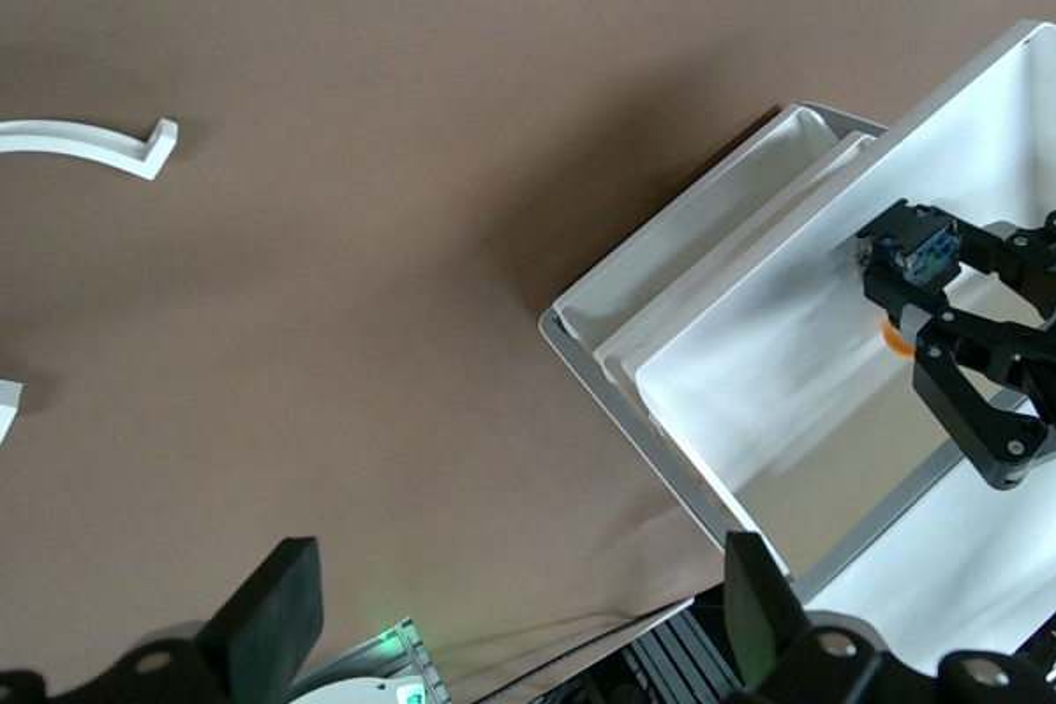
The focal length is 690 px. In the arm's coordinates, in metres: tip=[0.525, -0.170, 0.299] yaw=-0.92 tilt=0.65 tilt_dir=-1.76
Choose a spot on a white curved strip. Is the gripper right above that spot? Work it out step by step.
White curved strip: pixel (103, 147)
Where the gripper would land: (313, 154)
Offset right in the image ~ -0.097 m
Offset up in the image ~ 0.028 m
Image right, in the arm's axes = (cos(yaw), sin(yaw)) = (cos(-0.92), sin(-0.92)) = (0.606, -0.796)
Image up, in the arm's axes = (-sin(yaw), cos(yaw)) = (0.796, 0.606)
Move = offset right * image right + offset up * image up = -0.097 * (0.606, -0.796) + 0.028 * (0.796, 0.606) = (-0.036, 0.094) m
New position = tip + move = (0.525, -0.170) + (-0.036, 0.094) = (0.489, -0.076) m
Length of the move = sqrt((-0.036)**2 + 0.094**2) = 0.101 m
Lined up (within 0.02 m)? 0.101 >= 0.02, so no
